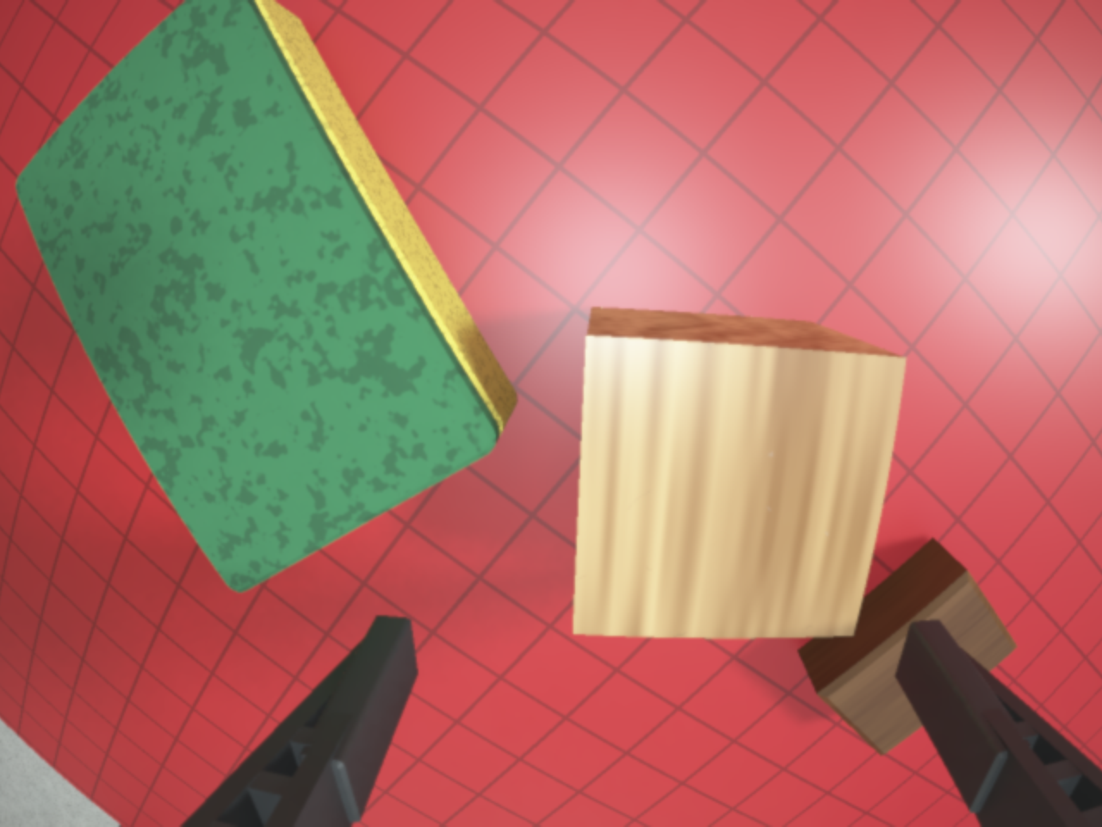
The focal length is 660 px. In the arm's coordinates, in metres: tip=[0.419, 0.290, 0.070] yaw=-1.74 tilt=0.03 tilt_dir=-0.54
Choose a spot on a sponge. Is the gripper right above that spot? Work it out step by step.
Sponge: pixel (257, 290)
Where the gripper would land: (647, 532)
Error right in the picture ~ -0.064 m
Error up in the picture ~ 0.051 m
Picture right, in the arm's axes = (cos(yaw), sin(yaw)) = (cos(-1.74), sin(-1.74)) = (-0.168, -0.986)
Picture up, in the arm's axes = (-sin(yaw), cos(yaw)) = (0.986, -0.168)
Move = error right * picture right + error up * picture up = -0.064 * (-0.168, -0.986) + 0.051 * (0.986, -0.168) = (0.061, 0.055) m
Target = tip + move = (0.419, 0.290) + (0.061, 0.055) = (0.480, 0.345) m
Distance to move = sqrt(0.061**2 + 0.055**2) = 0.082 m
Lined up (within 0.02 m)? 0.082 >= 0.02, so no
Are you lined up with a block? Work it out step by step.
Block: pixel (880, 636)
Where the gripper would land: (647, 532)
Error right in the picture ~ 0.049 m
Error up in the picture ~ -0.017 m
Picture right, in the arm's axes = (cos(yaw), sin(yaw)) = (cos(-1.74), sin(-1.74)) = (-0.168, -0.986)
Picture up, in the arm's axes = (-sin(yaw), cos(yaw)) = (0.986, -0.168)
Move = error right * picture right + error up * picture up = 0.049 * (-0.168, -0.986) + (-0.017) * (0.986, -0.168) = (-0.025, -0.045) m
Target = tip + move = (0.419, 0.290) + (-0.025, -0.045) = (0.394, 0.245) m
Distance to move = sqrt((-0.025)**2 + (-0.045)**2) = 0.051 m
Lined up (within 0.02 m)? 0.051 >= 0.02, so no
